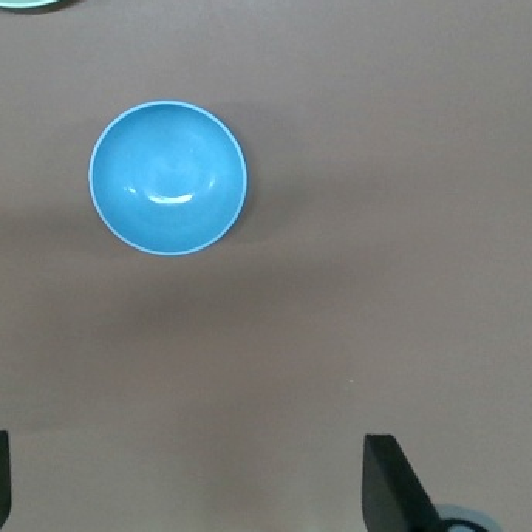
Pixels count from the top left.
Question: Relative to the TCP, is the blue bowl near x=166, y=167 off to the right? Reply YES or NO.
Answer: NO.

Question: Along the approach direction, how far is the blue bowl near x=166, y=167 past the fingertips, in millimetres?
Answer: 391

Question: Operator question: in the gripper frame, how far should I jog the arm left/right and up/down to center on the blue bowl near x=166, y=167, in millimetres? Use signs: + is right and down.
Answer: -46, -76

